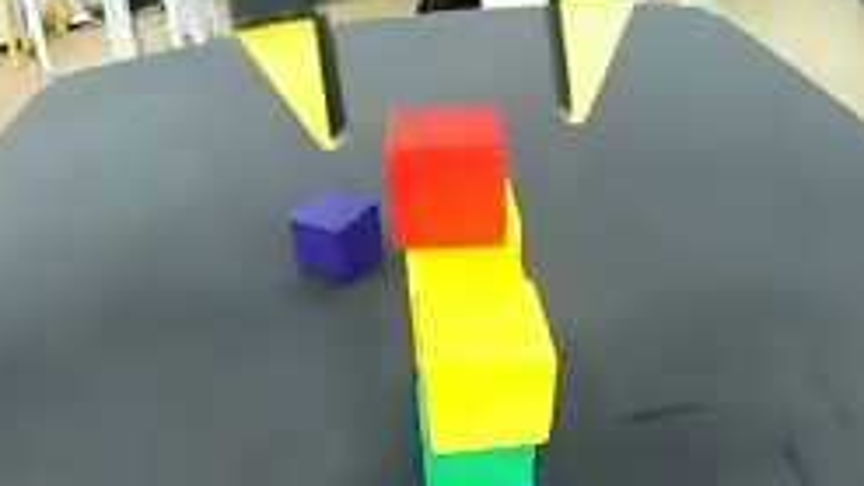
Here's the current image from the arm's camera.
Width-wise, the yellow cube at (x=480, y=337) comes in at 3.0 centimetres.
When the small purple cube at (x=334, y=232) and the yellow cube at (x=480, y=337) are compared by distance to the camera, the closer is the yellow cube.
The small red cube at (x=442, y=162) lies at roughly 18.4 centimetres from the camera.
